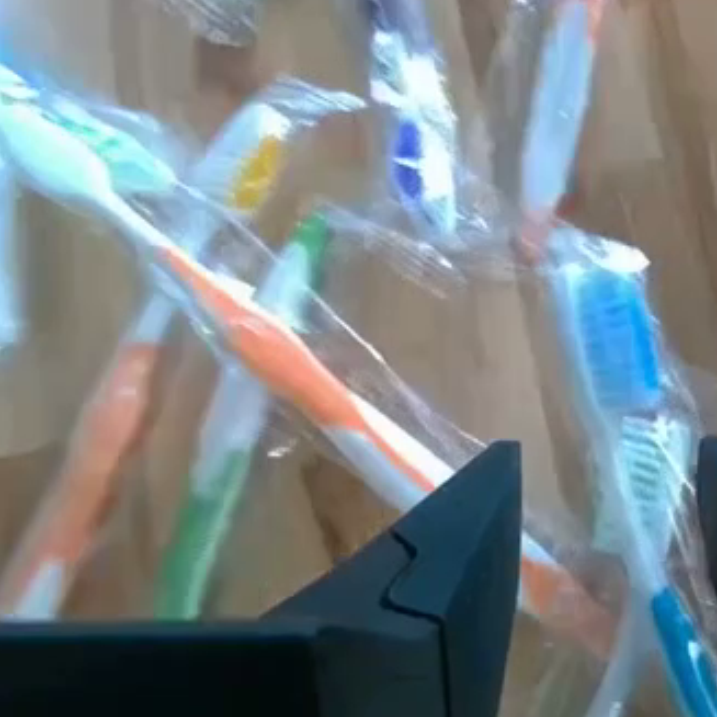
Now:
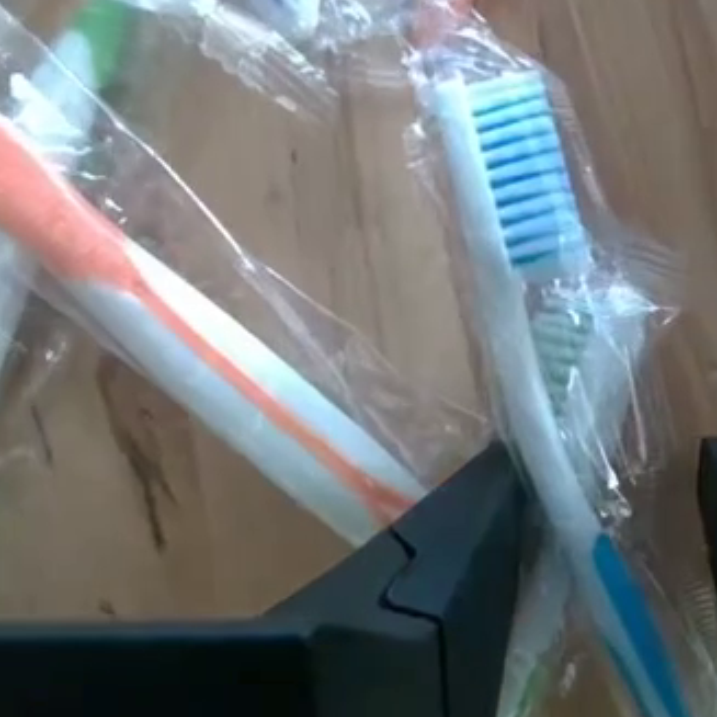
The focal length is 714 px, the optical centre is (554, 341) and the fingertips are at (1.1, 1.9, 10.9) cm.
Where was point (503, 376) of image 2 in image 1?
[603, 487]
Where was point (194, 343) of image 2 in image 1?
[396, 459]
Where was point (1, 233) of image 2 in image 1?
[255, 378]
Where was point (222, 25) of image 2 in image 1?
[390, 237]
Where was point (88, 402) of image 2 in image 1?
[302, 488]
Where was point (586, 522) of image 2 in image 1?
[656, 576]
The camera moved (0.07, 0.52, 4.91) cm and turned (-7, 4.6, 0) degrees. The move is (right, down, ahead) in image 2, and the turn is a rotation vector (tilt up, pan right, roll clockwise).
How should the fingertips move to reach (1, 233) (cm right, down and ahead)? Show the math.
Same point in image 1: (255, 378)
Lens distortion: small
With the camera's turn undone = (255, 378) rotated by (7, -4.6, 0) degrees = (185, 290)
Shift in x = 185 - 1 = 184 px
Pixels from centre = 185 - 554 = -369 px
Depth = (focal length * move right - pixels from centre * move ahead) / shift = (714 * 0.07 - (-369) * 4.91) / 184 = (49.98 - (-1811.79)) / 184 = 1861.77 / 184 = 10.1 cm
Right of the camera ≈ -8.0 cm
Down from the camera ≈ -1.5 cm
From the fingertips = (right, down, depth) - fingertips = (-8.0, -1.5, 10.1) - (1.1, 1.9, 10.9) = (-9.1, -3.4, -0.8) cm
Would the fingertips close on that exact spot? no
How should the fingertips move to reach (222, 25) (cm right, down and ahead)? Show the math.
Same point in image 1: (390, 237)
Lens distortion: small
With the camera's turn undone = (390, 237) rotated by (7, -4.6, 0) degrees = (323, 142)
Shift in y = 142 - 25 = 117 px
Pixels from centre = 142 - 341 = -199 px
Depth = (focal length * move down - pixels from centre * move ahead) / shift = (714 * 0.52 - (-199) * 4.91) / 117 = (371.28 - (-977.09)) / 117 = 1348.37 / 117 = 11.5 cm
Right of the camera = (x - centre x) * depth / focal length = (222 - 554) * 11.5 / 714 = -5.3 cm
Down from the camera = (y - centre y) * depth / focal length = (25 - 341) * 11.5 / 714 = -5.1 cm
From the fingertips = (right, down, depth) - fingertips = (-5.3, -5.1, 11.5) - (1.1, 1.9, 10.9) = (-6.4, -7.0, 0.6) cm
Would the fingertips close on that exact spot? no
